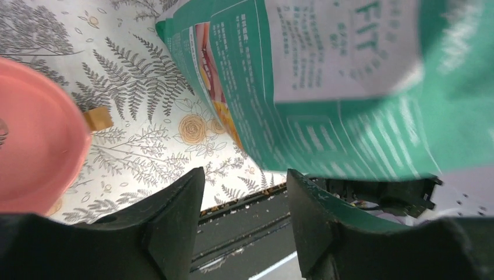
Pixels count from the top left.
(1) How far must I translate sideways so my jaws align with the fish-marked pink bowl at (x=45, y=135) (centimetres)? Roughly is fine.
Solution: 18 cm to the left.
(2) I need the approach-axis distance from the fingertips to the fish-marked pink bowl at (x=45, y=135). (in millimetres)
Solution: ~65 mm.
